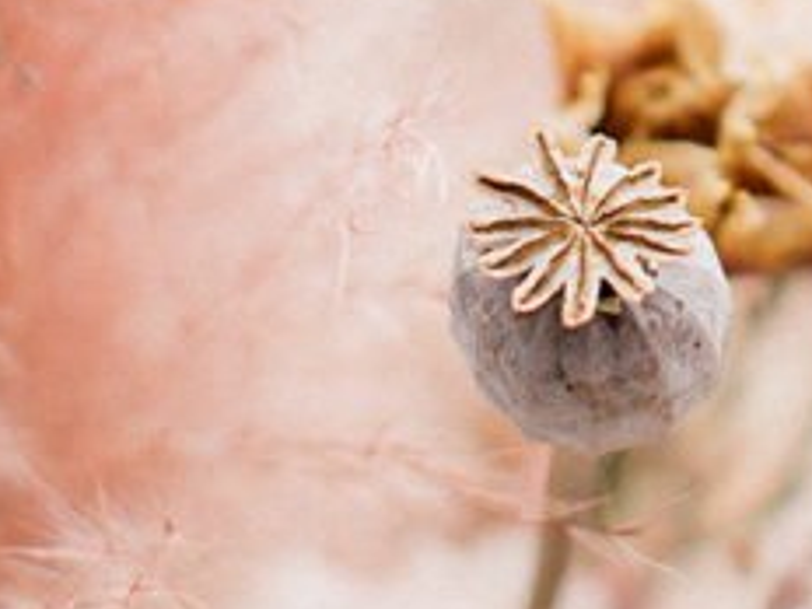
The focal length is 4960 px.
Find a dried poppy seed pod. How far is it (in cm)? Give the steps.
Pixel: (589, 299)
Endpoints: (544, 131), (631, 439)
Size in pixels = √((631 − 544)² + (439 − 131)²) = 320 px
True size ≈ 2.9 cm
Depth = focal length × true size / size in pixels = 4960 × 2.9 / 320 = 45.0 cm
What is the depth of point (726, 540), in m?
0.56
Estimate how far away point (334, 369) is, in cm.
51.6
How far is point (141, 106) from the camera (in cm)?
50.7
